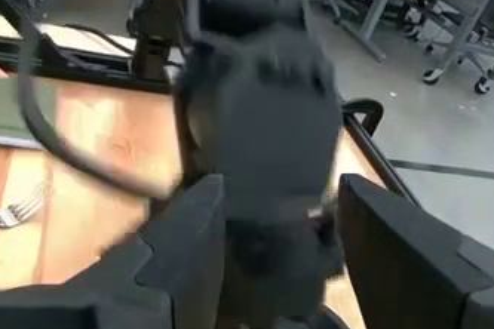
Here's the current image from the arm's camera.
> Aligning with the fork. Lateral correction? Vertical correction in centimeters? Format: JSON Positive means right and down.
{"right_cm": -23.4, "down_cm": 21.1}
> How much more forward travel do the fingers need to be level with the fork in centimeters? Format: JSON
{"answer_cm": 30.9}
